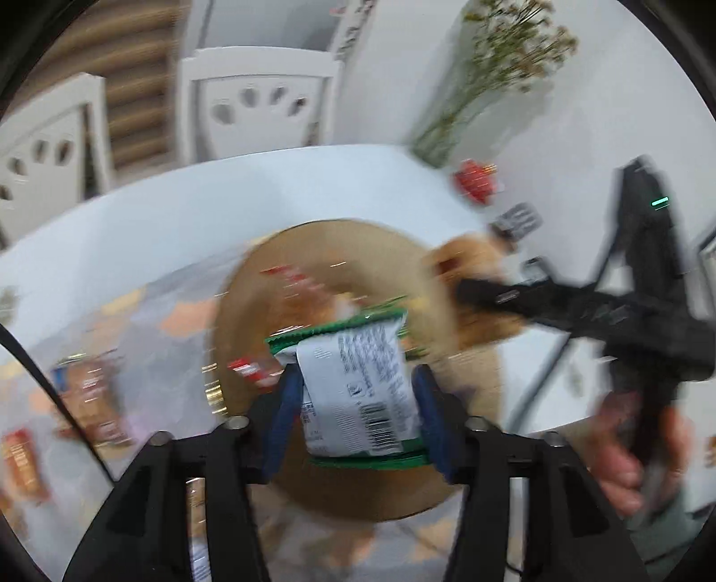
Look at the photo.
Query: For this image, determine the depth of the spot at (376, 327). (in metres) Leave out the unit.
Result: 0.117
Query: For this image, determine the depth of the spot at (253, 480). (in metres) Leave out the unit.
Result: 0.063
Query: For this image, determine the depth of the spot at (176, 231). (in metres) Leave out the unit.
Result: 0.277
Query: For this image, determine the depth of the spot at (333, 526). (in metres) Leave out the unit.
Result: 0.181
